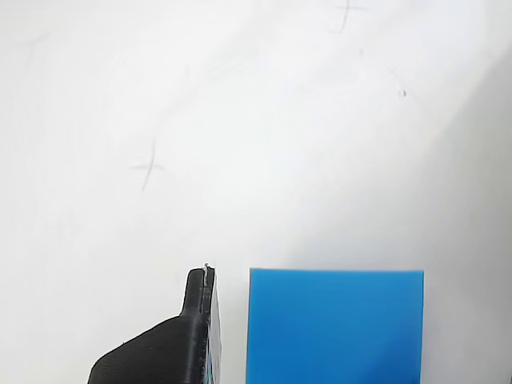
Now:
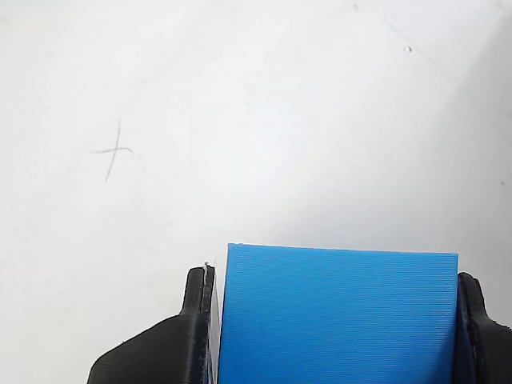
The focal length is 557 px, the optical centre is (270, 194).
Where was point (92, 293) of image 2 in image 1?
[148, 297]
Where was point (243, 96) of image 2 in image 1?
[278, 148]
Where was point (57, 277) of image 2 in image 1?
[119, 282]
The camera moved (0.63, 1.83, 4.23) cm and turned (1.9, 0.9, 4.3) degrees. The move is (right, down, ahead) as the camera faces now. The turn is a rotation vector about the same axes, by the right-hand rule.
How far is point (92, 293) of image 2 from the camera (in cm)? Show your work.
Match in image 1: (148, 297)
Lens distortion: too large to triangulate
Depth ≈ 14.2 cm
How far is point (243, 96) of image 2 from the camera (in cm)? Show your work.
Match in image 1: (278, 148)
Lens distortion: small
Corrected for the turn = (278, 148) rotated by (-1.9, -0.9, -4.3) degrees = (266, 166)
Shift in y = 166 - 96 = 70 px
Pixels from centre = 166 - 194 = -28 px
Depth = (focal length * move down - pixels from centre * move ahead) / shift = (557 * 1.83 - (-28) * 4.23) / 70 = (1019.31 - (-118.44)) / 70 = 1137.75 / 70 = 16.3 cm
